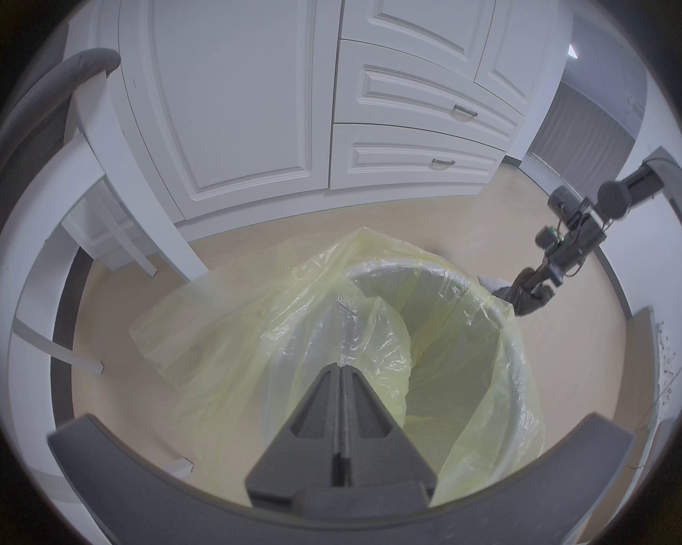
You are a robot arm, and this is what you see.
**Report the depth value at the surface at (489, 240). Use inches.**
22.8 inches

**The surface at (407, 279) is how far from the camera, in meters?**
0.161 meters

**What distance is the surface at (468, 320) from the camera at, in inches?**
6.4 inches

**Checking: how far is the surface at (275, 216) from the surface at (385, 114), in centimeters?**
40.5 centimeters

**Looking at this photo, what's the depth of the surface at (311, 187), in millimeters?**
467 millimeters

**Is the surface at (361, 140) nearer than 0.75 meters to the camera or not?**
yes

